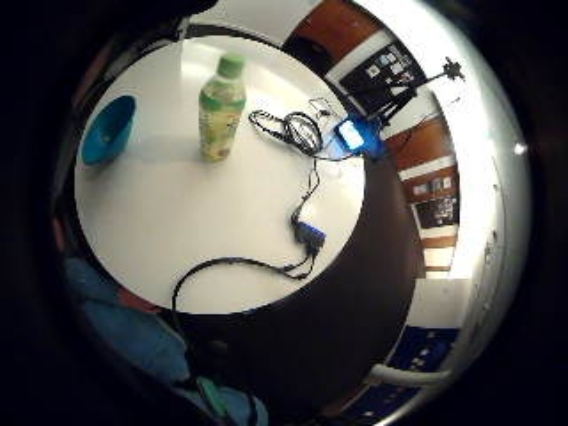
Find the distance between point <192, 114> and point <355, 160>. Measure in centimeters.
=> About 56.8 cm
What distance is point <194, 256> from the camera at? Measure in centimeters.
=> About 20.4 cm
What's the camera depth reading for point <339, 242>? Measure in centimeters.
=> About 35.4 cm
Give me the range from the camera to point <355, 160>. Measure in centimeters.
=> About 48.7 cm
